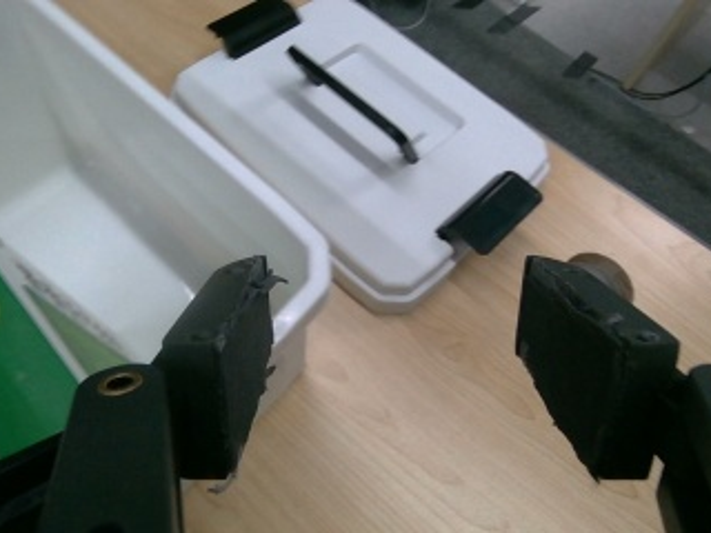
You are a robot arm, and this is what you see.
the spot at [549, 54] distance from viewpoint:
1369 millimetres
the bin located at [218, 167] depth:
188 millimetres
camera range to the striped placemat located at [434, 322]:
not found
the spot at [569, 245] z-depth:
337 millimetres
distance camera to the lid located at [365, 143]:
326 millimetres
